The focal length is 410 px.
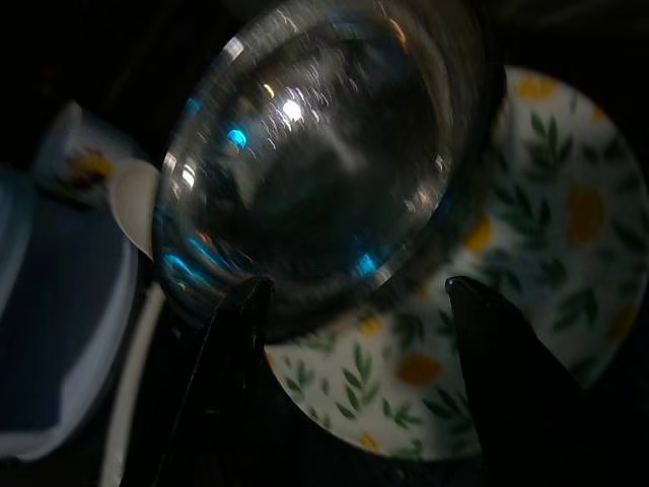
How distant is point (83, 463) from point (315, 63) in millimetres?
355

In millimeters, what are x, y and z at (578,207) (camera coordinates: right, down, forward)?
(104, -13, 170)

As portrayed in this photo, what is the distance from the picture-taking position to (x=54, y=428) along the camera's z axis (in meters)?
0.33

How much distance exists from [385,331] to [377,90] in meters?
0.11

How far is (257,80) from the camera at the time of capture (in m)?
0.22

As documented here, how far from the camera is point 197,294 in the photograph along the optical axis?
18.6 centimetres

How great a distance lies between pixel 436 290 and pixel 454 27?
0.11 metres

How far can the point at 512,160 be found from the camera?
0.638 feet

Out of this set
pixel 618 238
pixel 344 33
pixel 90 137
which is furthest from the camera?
pixel 90 137

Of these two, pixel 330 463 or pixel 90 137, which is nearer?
pixel 330 463

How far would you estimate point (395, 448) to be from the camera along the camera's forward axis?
18.0cm

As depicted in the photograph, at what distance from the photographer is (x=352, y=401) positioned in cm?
20.2

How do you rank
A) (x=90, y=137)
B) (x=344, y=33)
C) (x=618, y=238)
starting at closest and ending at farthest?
(x=618, y=238)
(x=344, y=33)
(x=90, y=137)

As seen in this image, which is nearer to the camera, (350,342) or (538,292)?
(538,292)

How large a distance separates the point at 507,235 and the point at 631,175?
0.05 m

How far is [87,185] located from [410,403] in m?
0.35

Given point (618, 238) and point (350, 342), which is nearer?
point (618, 238)

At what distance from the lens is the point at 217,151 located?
221 mm

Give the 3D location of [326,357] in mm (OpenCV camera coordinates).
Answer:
(0, 63, 220)

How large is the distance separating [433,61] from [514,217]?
0.256ft

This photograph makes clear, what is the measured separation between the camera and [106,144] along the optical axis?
39.1 centimetres

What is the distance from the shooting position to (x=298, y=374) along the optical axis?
0.738 feet

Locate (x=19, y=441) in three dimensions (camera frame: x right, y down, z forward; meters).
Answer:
(-0.227, 0.150, 0.307)
